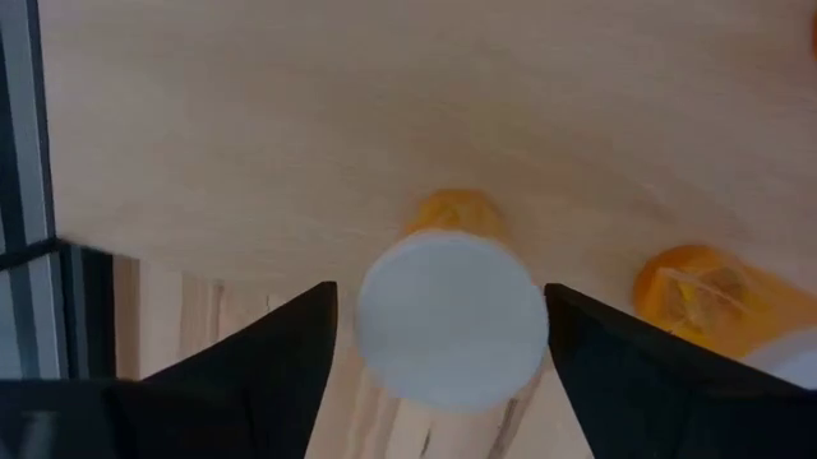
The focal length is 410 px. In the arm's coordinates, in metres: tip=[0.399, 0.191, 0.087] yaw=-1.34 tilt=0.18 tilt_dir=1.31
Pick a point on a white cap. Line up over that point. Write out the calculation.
White cap: pixel (452, 313)
Spot straight below the gripper: (449, 305)
Gap right in the picture ≈ 0.001 m
Gap up in the picture ≈ 0.006 m
Picture right, in the arm's axes = (cos(yaw), sin(yaw)) = (cos(-1.34), sin(-1.34)) = (0.229, -0.973)
Picture up, in the arm's axes = (-sin(yaw), cos(yaw)) = (0.973, 0.229)
Move = gap right × picture right + gap up × picture up = 0.001 × (0.229, -0.973) + 0.006 × (0.973, 0.229) = (0.006, 0.000) m
Target = tip + move = (0.399, 0.191) + (0.006, 0.000) = (0.405, 0.191) m
Distance to move = √(0.006² + 0.000²) = 0.006 m
Already lined up (within 0.02 m)? 0.006 < 0.02, so yes
